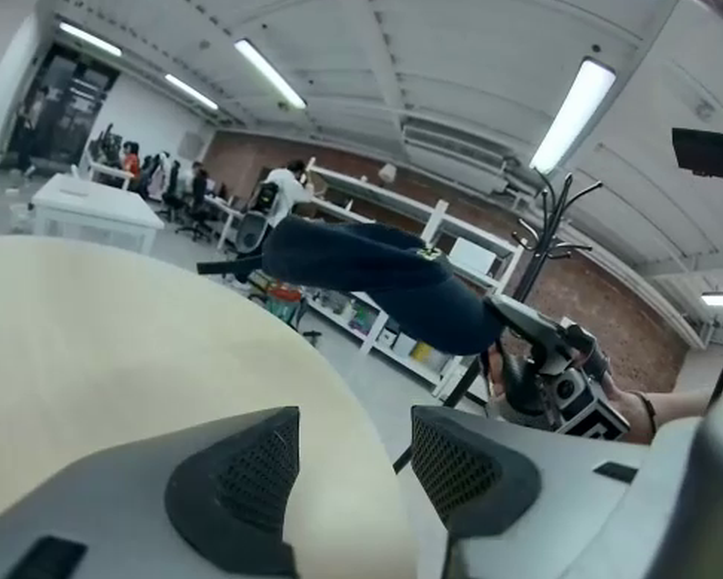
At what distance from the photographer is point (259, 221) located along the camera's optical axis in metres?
2.098

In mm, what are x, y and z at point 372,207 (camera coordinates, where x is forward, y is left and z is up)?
(3325, -172, 1246)

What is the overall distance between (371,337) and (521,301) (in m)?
1.989

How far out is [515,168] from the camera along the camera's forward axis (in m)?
2.312

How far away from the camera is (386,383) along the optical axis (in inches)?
85.67

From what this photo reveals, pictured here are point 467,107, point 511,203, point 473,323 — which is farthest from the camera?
point 511,203

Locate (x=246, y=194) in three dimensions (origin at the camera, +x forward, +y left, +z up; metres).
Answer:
(4.222, 2.397, 2.020)

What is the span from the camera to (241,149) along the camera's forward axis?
4350 millimetres

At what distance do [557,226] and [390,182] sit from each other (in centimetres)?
241.8

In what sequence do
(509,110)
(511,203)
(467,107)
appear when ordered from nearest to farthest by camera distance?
(509,110)
(467,107)
(511,203)

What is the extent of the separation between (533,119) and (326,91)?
8.546 feet

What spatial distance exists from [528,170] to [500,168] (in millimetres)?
445

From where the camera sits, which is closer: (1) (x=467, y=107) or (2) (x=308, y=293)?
(1) (x=467, y=107)

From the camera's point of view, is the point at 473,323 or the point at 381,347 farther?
the point at 381,347

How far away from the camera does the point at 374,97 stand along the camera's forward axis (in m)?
2.360

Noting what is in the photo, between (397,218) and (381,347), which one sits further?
(397,218)

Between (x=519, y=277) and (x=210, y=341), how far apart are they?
10.872 ft

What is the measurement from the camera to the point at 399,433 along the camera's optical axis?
150.2cm

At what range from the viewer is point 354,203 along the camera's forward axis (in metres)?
3.419

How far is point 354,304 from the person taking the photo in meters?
2.963

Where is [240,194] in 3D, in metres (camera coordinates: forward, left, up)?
(4.270, 2.569, 2.061)

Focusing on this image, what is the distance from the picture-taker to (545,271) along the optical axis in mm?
2550

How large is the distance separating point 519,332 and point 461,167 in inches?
116.92
